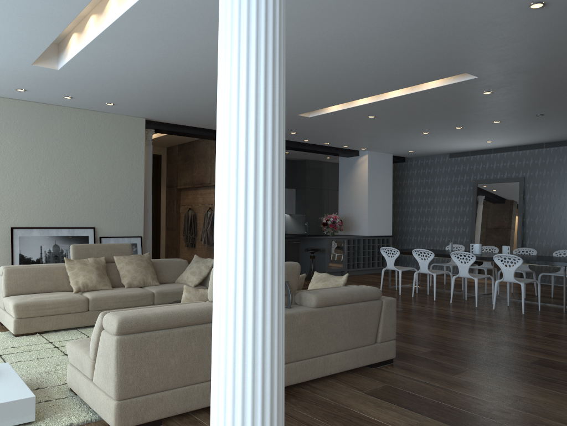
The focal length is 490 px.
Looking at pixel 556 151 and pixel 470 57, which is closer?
pixel 470 57

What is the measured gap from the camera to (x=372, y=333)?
13.9 ft

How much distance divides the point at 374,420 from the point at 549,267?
8.76m

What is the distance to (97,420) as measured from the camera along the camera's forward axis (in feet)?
10.1

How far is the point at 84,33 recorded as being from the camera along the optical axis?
495 centimetres

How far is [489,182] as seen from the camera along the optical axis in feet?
37.2

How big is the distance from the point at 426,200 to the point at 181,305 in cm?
1046

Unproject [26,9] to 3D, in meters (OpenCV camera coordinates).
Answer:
(-2.13, -1.68, 4.06)

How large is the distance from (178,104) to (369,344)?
15.7ft

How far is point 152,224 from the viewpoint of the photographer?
11.6m

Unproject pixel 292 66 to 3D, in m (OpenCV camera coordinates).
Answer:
(0.10, -1.64, 5.48)

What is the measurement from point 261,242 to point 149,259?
5851 millimetres

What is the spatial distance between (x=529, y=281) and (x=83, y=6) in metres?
6.58

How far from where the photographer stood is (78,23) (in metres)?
5.09

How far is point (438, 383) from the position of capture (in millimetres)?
3887

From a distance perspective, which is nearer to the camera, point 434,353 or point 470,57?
point 434,353

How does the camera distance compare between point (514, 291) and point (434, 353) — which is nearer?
point (434, 353)

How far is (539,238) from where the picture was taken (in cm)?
1049

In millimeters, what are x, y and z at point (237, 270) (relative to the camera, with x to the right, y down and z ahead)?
(-104, 132, 1118)

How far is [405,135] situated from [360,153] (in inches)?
94.0

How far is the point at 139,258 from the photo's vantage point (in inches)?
258

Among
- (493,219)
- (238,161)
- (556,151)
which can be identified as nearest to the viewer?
(238,161)

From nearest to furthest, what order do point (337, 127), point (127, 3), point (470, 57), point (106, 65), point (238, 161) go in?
point (238, 161) → point (127, 3) → point (470, 57) → point (106, 65) → point (337, 127)
